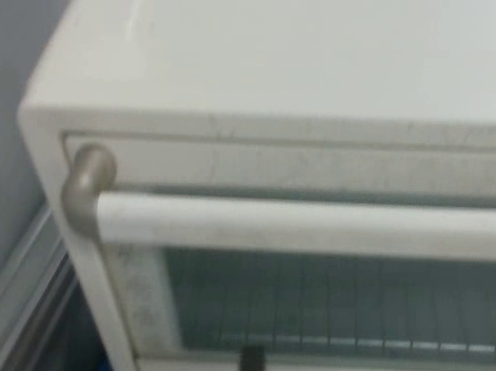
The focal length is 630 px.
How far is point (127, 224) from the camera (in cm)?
30.3
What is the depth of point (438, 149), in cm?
31.7
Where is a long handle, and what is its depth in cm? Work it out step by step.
Location: (363, 227)
Edge pixels: (360, 254), (362, 206)
Size in the image = √((362 - 360)² + (254 - 206)²) = 48 px
Real size ≈ 2.4 cm
Depth = focal length × real size / size in the image = 630 × 2.4 / 48 = 31.5 cm
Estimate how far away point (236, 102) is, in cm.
31.2
